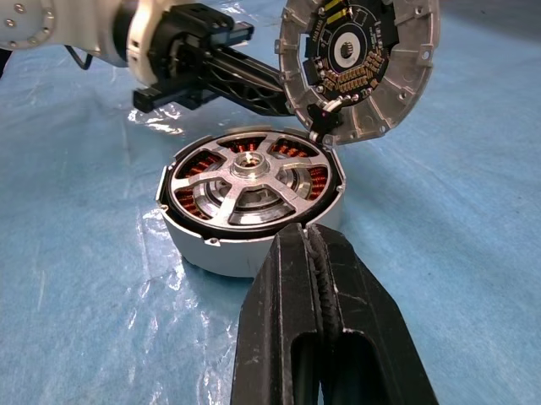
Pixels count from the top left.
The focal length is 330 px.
**Question:** What distance is there between the spot at (143, 279) and the spot at (181, 279)? [cm]
**Answer:** 2.1 cm

**Question:** Quick one: depth of the spot at (254, 230)? [cm]
**Answer:** 14.3 cm

**Question:** Ranking the spot at (181, 279) and the spot at (74, 19) by distance from the camera, which comes out farther?
**Answer:** the spot at (74, 19)

